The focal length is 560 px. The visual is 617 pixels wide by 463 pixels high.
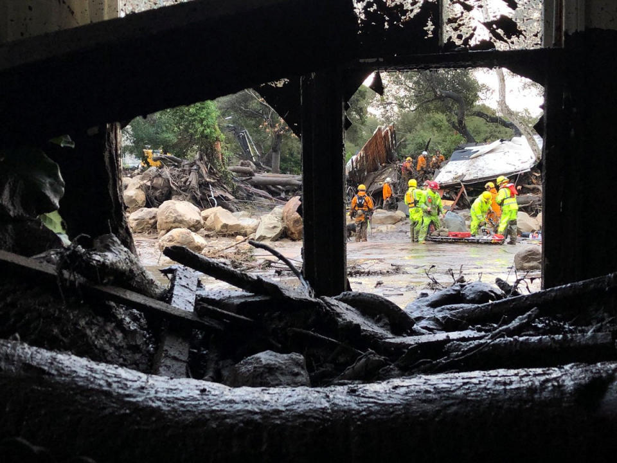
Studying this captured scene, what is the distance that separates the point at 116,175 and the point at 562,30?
3988mm

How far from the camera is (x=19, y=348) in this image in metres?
1.69

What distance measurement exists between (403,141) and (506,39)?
3187 centimetres

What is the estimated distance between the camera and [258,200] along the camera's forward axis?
906 inches

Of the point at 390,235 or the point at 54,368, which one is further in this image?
the point at 390,235

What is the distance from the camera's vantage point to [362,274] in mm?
10375

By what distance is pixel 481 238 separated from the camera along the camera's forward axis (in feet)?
50.9

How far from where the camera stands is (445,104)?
34.6 m

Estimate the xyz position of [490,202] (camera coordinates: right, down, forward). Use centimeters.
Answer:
(555, -89, 1705)

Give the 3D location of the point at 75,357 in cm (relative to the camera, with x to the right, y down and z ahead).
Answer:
(-74, 40, 178)

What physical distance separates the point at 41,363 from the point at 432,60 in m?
4.04

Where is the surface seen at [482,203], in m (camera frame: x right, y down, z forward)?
(5.28, -0.85, 16.95)

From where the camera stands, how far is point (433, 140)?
34.2 m

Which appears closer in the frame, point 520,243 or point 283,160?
point 520,243

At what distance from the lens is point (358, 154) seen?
23.8 meters

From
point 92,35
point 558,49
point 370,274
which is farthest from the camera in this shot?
point 370,274

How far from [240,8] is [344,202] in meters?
3.74

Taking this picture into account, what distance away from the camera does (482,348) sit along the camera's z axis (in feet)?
8.87

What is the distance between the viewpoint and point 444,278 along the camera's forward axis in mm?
9695

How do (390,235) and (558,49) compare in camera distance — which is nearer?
(558,49)

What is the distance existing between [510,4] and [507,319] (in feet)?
8.87

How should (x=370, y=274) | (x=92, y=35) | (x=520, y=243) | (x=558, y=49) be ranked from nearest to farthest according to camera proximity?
(x=92, y=35)
(x=558, y=49)
(x=370, y=274)
(x=520, y=243)

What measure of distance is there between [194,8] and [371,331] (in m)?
2.28
